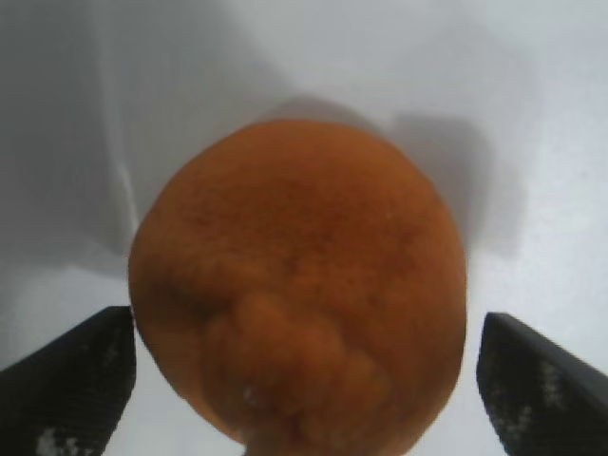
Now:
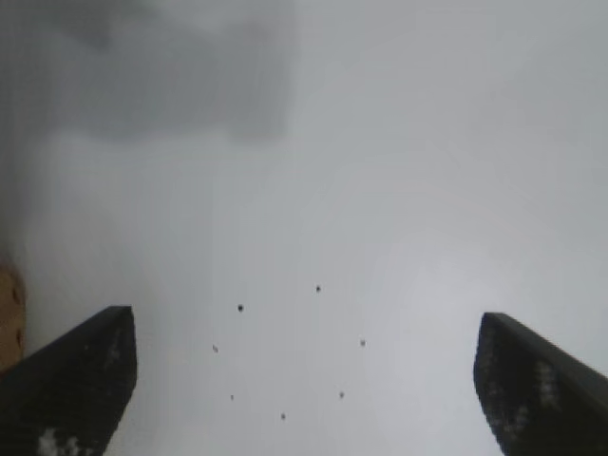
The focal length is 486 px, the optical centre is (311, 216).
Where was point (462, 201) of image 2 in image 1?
out of view
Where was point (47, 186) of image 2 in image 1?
out of view
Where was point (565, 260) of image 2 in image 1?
out of view
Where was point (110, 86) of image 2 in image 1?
out of view
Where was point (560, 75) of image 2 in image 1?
out of view
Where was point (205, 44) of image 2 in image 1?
out of view
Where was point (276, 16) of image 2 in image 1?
out of view
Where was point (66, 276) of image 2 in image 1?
out of view
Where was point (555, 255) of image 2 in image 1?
out of view
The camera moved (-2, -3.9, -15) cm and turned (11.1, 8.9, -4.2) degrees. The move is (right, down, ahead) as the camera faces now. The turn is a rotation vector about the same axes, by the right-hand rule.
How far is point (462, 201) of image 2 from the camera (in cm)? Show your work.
Same point in image 1: out of view, so can't triangulate
Estimated depth ≈ 27.6 cm
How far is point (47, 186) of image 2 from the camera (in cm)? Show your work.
Same point in image 1: out of view, so can't triangulate
Estimated depth ≈ 27.3 cm
